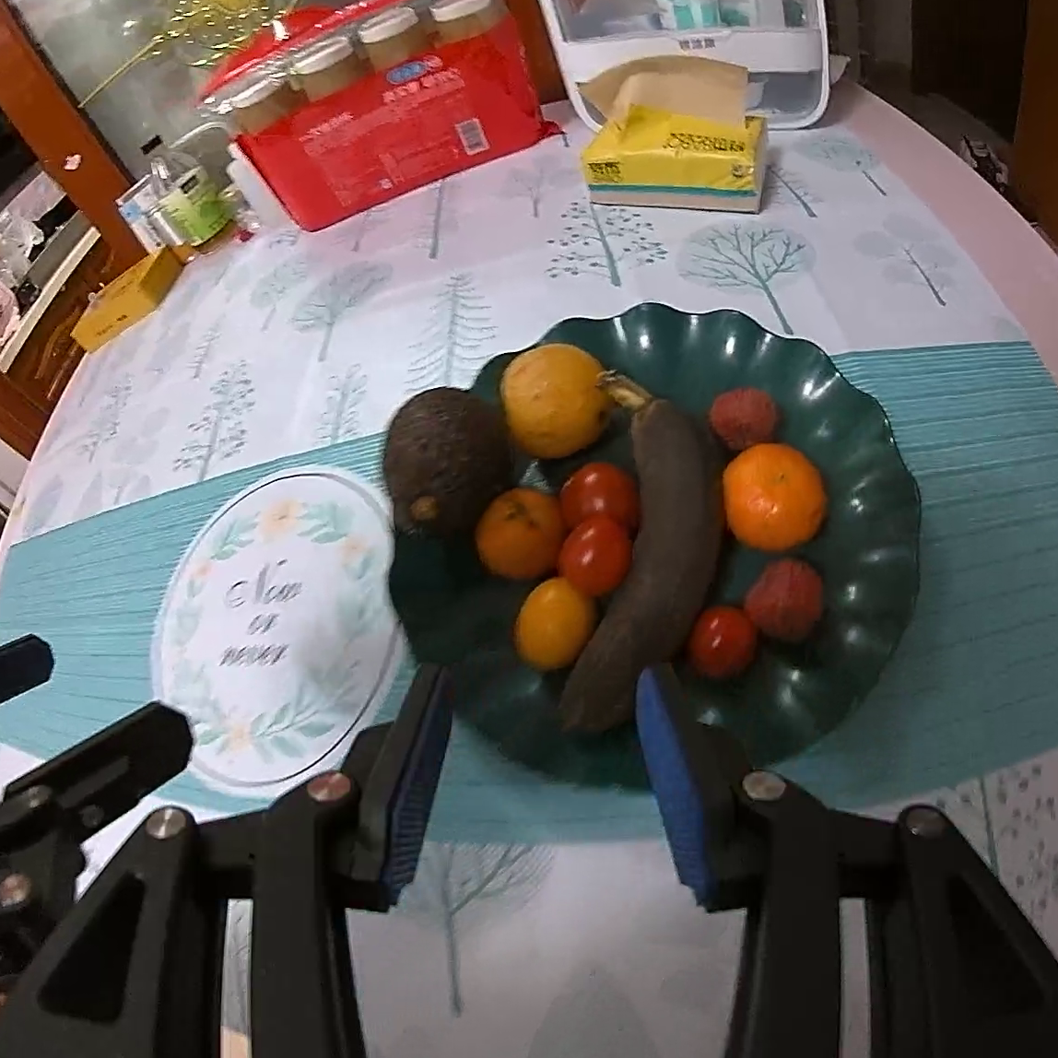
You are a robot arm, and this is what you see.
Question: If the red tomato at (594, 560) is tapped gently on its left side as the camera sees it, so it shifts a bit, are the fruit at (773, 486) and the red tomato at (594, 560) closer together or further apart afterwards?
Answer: closer together

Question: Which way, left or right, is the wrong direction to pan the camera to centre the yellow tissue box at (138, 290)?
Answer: right

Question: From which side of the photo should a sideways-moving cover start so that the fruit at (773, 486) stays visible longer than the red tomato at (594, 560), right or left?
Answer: left

